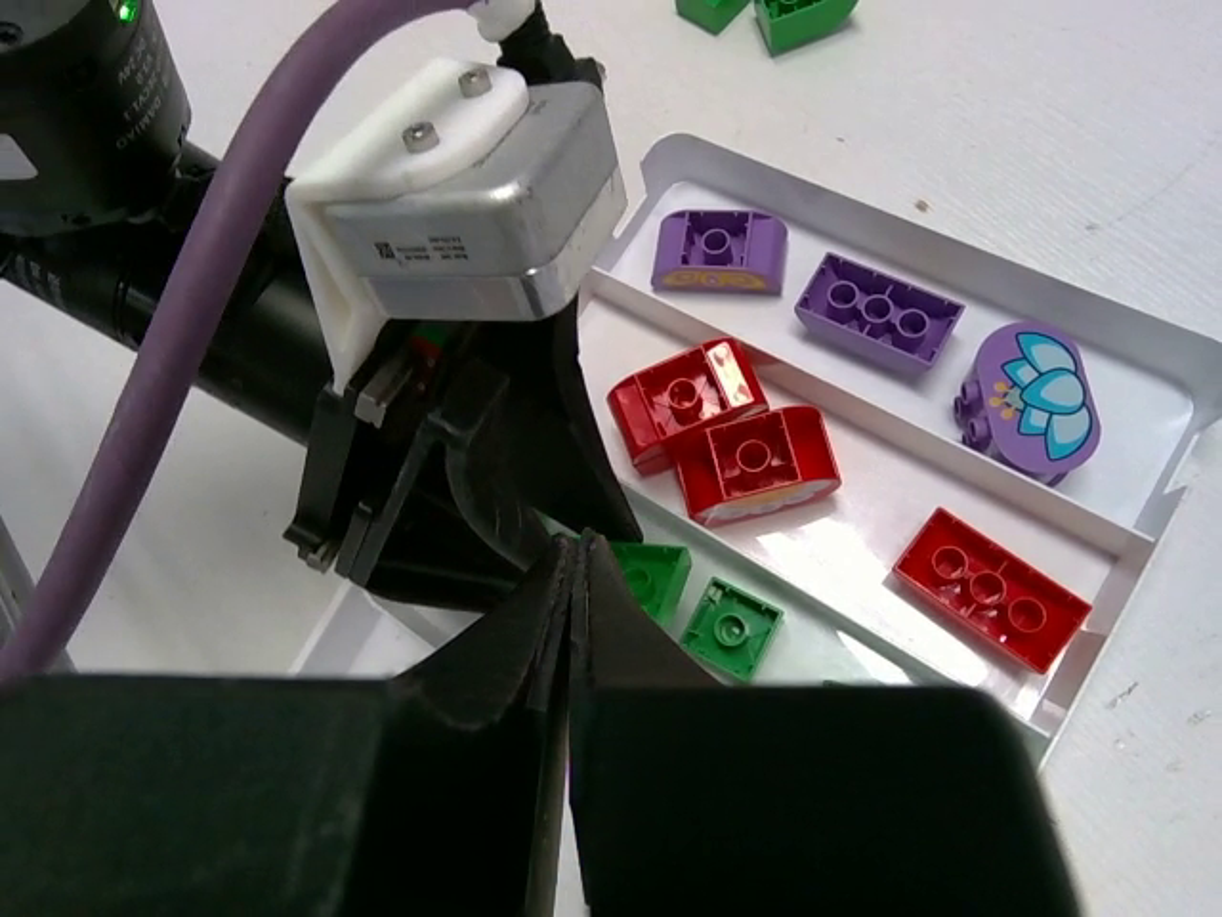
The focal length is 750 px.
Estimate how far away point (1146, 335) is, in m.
0.293
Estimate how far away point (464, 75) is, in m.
0.126
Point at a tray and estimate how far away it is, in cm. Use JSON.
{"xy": [1089, 533], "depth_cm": 28.9}
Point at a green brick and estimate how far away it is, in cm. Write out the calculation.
Location: (732, 629)
Edges: (695, 611), (768, 648)
Size in pixels = √((768 - 695)² + (648 - 611)²) = 82 px
True size ≈ 3.2 cm
Depth = focal length · true size / size in pixels = 750 · 3.2 / 82 = 29.3 cm
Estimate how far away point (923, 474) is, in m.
0.319
